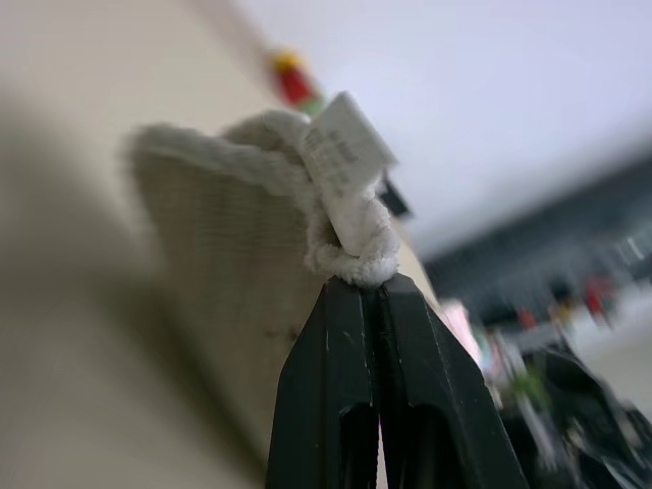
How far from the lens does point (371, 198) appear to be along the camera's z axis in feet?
0.286

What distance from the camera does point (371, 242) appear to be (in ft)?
0.271

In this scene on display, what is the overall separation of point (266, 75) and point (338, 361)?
0.579 meters

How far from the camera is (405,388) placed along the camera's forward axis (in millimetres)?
59

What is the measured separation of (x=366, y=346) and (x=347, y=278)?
0.056 feet

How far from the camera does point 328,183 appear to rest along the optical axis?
0.091m

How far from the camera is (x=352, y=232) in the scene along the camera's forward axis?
3.36 inches

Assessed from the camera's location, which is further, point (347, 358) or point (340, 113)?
point (340, 113)

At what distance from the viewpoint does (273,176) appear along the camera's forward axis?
103 mm

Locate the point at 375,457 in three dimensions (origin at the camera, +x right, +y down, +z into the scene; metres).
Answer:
(0.008, 0.033, 0.062)

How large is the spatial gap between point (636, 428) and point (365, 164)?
0.301 meters

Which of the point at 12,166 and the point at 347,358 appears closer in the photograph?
the point at 347,358

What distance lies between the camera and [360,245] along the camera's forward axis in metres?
0.084

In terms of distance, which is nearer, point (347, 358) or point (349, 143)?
point (347, 358)

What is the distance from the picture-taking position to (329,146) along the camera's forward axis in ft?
0.310

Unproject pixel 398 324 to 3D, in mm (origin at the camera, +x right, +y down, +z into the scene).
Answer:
(13, 13, 69)

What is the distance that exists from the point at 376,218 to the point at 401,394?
3.7 cm

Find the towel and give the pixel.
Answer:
(234,264)
